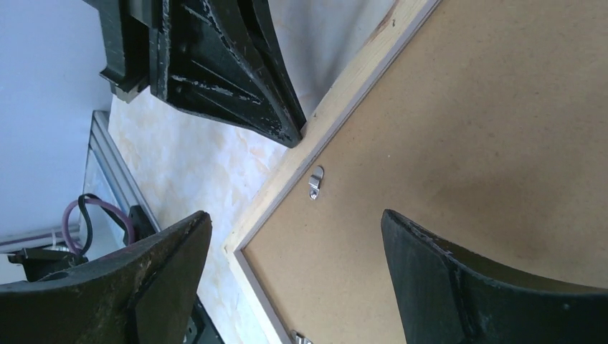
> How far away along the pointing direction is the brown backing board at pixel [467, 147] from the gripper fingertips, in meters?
about 0.021 meters
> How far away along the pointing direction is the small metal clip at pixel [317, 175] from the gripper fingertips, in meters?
about 0.047 meters
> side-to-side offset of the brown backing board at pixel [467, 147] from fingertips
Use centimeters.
right by 8.0 centimeters
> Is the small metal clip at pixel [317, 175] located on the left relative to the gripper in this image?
no
